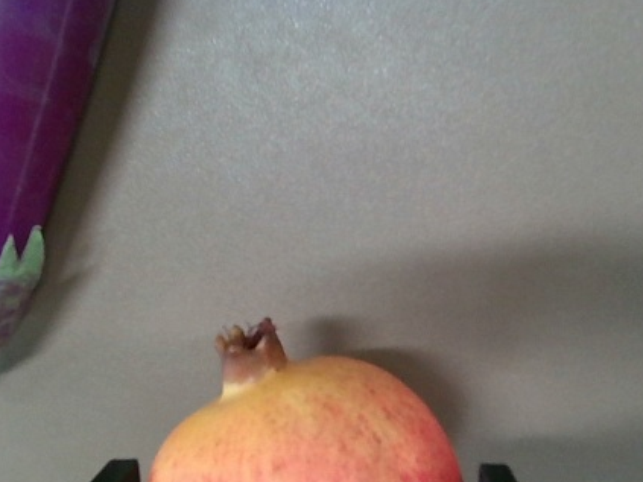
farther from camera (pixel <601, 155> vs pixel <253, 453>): pixel <601, 155>
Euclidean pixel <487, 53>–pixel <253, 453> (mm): 114
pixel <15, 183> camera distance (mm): 162
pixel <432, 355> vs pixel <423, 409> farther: pixel <432, 355>
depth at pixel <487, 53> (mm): 153
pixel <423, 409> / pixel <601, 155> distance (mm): 79
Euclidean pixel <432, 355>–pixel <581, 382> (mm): 41
